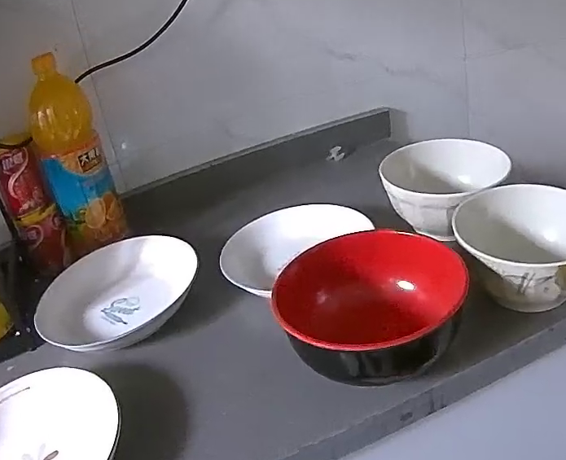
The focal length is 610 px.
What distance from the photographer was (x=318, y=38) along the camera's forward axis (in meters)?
0.864

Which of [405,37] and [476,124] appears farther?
[476,124]

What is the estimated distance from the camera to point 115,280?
0.734 m

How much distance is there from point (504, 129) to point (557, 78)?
0.509 ft

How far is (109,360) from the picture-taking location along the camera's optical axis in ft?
2.021

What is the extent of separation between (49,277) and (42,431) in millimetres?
302

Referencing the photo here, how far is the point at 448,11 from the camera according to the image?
0.911 meters

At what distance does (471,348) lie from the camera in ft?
1.700

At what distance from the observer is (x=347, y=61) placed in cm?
89.5

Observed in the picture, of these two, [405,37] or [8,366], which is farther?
[405,37]

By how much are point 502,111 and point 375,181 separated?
1.189ft

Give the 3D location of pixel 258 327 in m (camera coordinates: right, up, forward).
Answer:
(-0.025, -0.098, 0.610)

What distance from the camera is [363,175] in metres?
0.857

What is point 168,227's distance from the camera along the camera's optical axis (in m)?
0.842

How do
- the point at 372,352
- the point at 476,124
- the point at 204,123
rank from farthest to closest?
1. the point at 476,124
2. the point at 204,123
3. the point at 372,352

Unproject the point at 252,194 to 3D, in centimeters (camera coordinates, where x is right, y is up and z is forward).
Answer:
(-4.5, 5.1, 87.4)

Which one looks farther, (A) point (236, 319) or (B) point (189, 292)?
(B) point (189, 292)

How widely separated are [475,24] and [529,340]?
2.059 ft

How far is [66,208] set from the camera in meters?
0.755

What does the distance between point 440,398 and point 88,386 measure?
0.328 meters

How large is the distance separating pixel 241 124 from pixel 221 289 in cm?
29.6

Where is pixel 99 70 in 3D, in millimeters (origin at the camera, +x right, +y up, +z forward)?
(-250, 218, 773)

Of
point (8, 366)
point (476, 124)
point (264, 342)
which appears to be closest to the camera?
point (264, 342)
